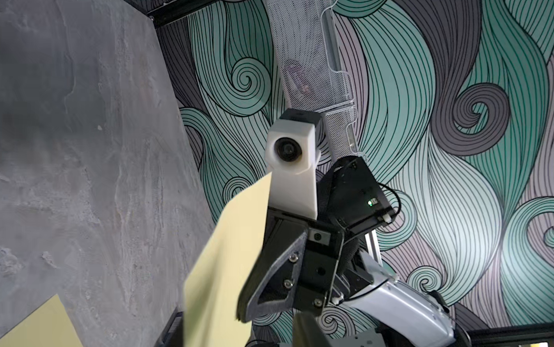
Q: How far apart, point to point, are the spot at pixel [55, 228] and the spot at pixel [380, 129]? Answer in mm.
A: 706 mm
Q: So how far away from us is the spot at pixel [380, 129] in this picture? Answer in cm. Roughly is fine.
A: 72 cm
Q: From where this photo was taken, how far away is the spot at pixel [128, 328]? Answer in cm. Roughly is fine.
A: 34 cm
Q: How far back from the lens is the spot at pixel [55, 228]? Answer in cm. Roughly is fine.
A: 27 cm
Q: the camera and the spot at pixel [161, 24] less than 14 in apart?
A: Nope
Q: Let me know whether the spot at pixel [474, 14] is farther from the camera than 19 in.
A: Yep
